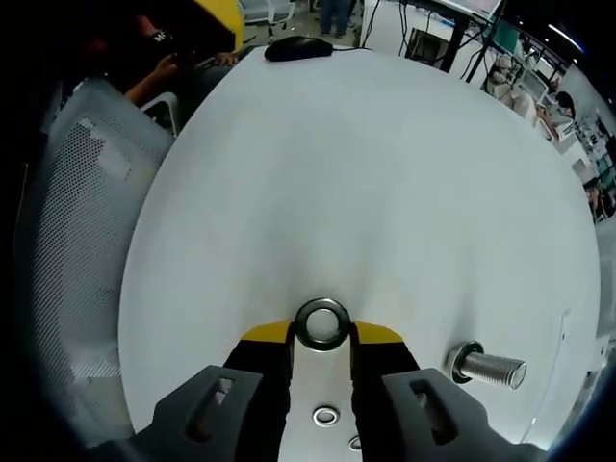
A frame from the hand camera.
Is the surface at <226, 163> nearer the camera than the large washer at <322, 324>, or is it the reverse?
The large washer at <322, 324> is closer.
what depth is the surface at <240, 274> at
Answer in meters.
Approximately 0.131 m.
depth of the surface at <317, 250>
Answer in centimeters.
Looks like 13.6 cm.
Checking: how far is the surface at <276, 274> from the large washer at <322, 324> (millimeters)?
The distance is about 44 mm.
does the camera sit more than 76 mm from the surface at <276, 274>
Yes.
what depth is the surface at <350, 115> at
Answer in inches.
The depth is 7.0 in.
